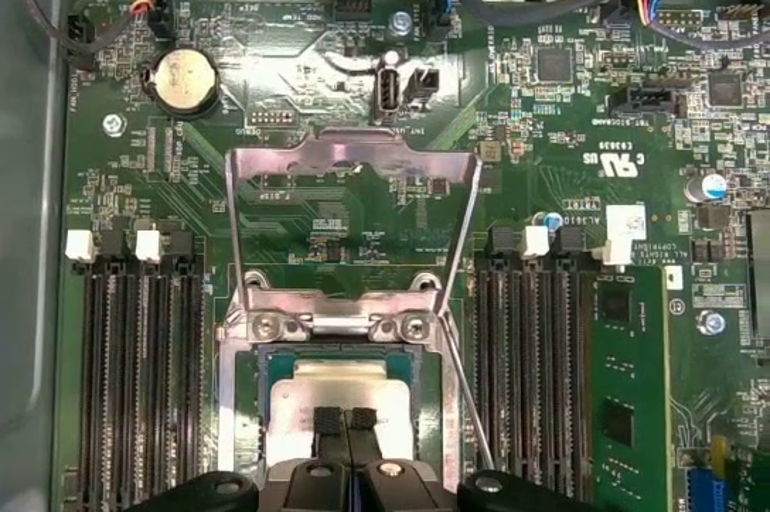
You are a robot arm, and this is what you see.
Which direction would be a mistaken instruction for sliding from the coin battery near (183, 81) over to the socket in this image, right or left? left
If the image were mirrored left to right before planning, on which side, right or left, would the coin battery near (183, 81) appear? right
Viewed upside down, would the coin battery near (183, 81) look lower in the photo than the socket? yes
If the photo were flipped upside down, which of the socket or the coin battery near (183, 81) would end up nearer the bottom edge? the coin battery
